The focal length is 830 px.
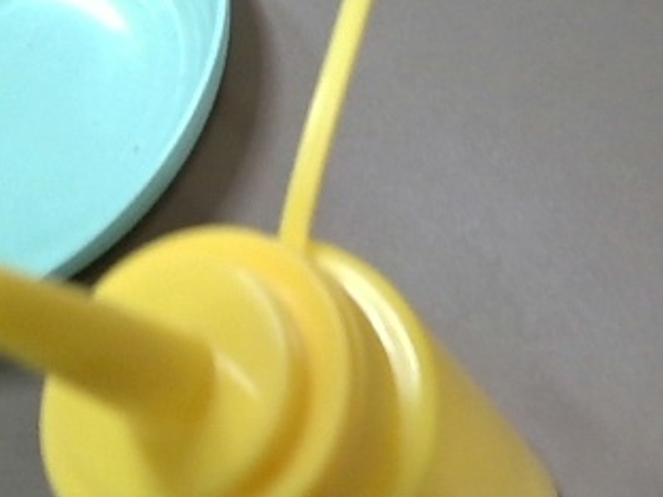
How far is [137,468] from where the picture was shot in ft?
0.27

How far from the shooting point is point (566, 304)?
0.23m

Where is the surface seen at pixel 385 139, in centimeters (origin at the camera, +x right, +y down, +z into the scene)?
(1.8, -3.6, 27.4)

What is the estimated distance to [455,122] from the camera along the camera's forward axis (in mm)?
268

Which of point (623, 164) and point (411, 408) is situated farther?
point (623, 164)

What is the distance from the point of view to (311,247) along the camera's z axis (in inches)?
3.83

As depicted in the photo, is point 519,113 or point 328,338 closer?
point 328,338

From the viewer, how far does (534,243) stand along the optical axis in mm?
241

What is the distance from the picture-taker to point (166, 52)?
1.043 feet

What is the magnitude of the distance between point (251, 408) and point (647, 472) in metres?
0.16

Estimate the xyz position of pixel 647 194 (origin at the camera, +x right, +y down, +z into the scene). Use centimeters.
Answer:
(9.2, -1.6, 23.4)

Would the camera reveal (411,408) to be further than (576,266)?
No

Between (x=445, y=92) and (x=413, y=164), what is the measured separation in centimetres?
2.8

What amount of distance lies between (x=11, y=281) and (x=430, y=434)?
0.05 meters

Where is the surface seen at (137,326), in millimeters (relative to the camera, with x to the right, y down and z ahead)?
(-18, 7, 78)

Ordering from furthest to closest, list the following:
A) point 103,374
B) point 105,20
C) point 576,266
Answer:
point 105,20 > point 576,266 > point 103,374

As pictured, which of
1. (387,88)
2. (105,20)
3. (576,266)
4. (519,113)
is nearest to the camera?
(576,266)

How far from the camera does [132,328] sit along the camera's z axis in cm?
7.7

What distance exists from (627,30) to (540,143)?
0.05 metres

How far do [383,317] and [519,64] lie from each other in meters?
0.19

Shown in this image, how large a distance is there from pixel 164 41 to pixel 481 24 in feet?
0.39

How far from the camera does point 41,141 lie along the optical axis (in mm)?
324

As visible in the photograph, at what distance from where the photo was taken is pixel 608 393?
0.21m
